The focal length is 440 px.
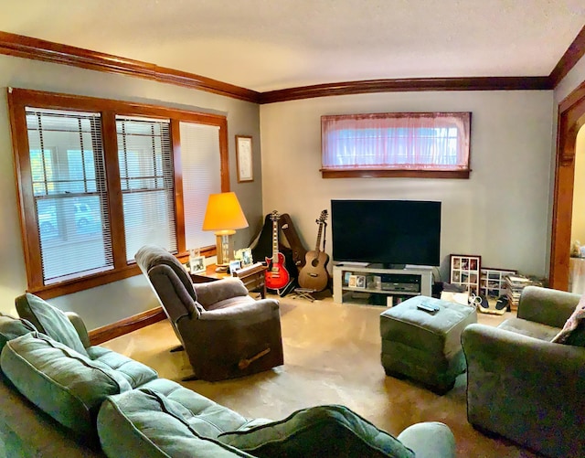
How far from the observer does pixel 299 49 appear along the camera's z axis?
345cm

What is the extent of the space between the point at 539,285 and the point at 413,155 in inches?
73.4

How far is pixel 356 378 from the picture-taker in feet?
10.5

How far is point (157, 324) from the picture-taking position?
430cm

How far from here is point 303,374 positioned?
3.26 meters

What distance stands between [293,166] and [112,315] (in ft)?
9.14

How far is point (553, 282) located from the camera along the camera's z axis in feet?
14.4

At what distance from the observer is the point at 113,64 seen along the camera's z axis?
3695 mm

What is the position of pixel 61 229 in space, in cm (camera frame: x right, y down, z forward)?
(-185, 0, 351)

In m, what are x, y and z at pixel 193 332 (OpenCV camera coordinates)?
(-0.68, 0.70, 2.99)

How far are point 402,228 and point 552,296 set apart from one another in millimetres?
1835

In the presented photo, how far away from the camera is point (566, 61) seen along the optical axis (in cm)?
368

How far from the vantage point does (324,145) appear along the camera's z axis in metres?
5.27

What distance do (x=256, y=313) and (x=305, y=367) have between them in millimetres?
631

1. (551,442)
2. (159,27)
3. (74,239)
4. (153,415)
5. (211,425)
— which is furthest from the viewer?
(74,239)

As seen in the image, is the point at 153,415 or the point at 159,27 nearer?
the point at 153,415

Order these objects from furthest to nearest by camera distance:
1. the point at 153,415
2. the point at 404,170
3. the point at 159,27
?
the point at 404,170
the point at 159,27
the point at 153,415

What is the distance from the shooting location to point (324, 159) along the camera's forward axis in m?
5.30

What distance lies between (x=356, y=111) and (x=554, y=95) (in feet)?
6.61

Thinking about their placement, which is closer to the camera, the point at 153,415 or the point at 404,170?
the point at 153,415

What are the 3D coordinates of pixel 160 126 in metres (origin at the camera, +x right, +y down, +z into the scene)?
(-1.29, -1.00, 4.29)

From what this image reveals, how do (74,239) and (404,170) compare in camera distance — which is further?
(404,170)

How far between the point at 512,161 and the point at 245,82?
3.00 meters
